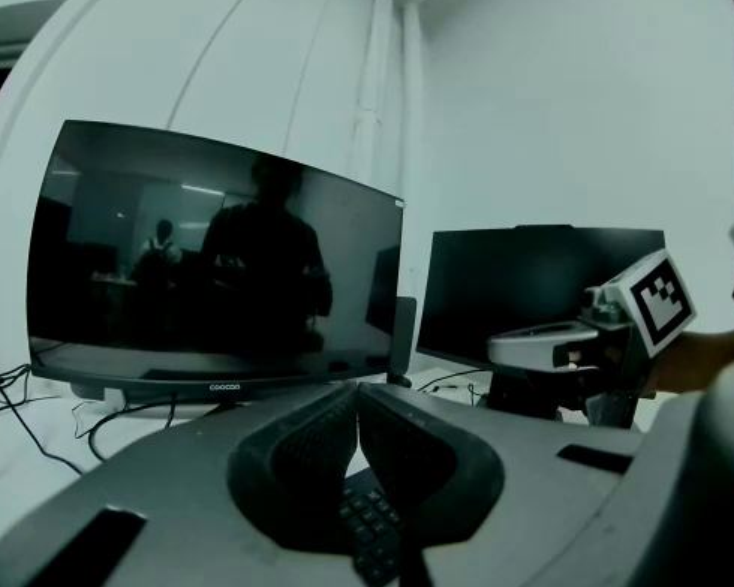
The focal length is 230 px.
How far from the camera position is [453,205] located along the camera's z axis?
777 mm

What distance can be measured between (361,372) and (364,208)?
0.308 meters

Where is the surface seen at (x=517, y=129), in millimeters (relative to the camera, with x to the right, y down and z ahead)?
(553, -576, 617)

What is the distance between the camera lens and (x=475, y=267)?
509mm

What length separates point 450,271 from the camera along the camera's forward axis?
1.796 ft

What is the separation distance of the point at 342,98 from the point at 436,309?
0.740 meters

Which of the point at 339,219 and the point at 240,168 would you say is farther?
the point at 339,219

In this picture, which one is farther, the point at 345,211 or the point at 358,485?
the point at 345,211

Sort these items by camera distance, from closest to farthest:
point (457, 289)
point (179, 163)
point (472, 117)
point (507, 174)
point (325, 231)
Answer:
point (179, 163), point (325, 231), point (457, 289), point (507, 174), point (472, 117)

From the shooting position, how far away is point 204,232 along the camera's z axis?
0.253 meters

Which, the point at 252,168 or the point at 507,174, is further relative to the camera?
the point at 507,174

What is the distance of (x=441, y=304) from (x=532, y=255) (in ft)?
0.783

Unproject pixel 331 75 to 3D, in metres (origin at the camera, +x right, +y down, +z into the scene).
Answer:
(-0.108, -0.737, 0.566)

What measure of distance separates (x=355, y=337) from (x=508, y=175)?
735 mm

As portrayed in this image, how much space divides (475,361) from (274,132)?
766 mm

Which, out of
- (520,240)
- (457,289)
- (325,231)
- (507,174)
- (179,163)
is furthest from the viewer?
(507,174)

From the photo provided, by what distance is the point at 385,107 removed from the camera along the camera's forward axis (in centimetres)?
69.7

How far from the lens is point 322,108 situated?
0.566 meters

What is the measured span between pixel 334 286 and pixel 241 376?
0.204 metres

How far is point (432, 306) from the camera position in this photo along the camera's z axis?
568mm

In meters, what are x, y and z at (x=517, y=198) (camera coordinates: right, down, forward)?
(0.499, -0.303, 0.636)

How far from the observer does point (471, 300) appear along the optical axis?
508 mm

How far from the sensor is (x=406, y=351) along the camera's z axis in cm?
64.8
